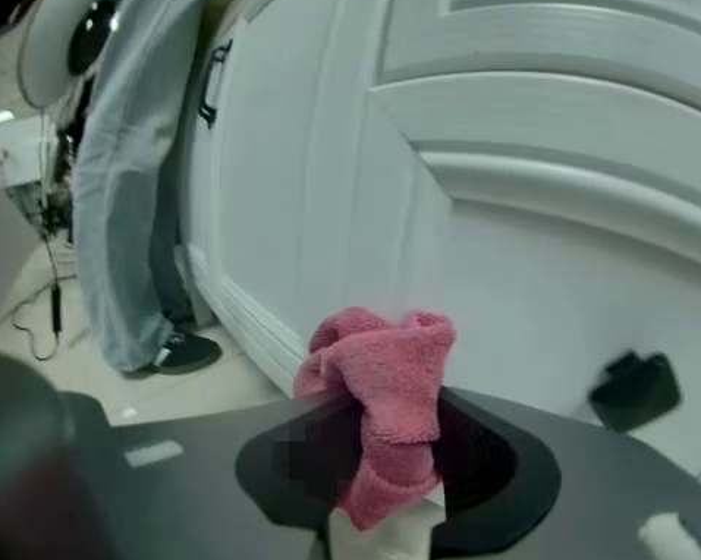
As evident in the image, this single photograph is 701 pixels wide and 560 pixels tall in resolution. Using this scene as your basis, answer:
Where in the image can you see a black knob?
(635, 390)

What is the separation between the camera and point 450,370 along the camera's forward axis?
93mm

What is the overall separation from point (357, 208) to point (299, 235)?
0.056m

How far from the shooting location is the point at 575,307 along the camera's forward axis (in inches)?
2.05

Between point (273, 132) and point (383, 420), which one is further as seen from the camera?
point (273, 132)

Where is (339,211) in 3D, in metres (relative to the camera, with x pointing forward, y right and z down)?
(0.116, -0.006, -0.036)

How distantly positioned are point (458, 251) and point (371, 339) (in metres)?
0.050

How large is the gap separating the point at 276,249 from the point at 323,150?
8.9 cm

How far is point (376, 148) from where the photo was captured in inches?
3.58

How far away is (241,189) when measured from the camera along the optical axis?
21.3 centimetres

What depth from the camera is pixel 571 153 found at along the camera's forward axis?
0.041m

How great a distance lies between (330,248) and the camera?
0.127m

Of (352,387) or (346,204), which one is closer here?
(352,387)

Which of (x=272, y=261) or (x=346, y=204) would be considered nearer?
(x=346, y=204)

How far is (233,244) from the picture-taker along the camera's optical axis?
0.831ft

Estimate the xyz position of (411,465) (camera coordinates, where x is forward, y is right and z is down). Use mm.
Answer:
(75, 22, 79)

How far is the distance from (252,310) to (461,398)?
227 millimetres

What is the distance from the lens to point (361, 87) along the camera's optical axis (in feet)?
0.294
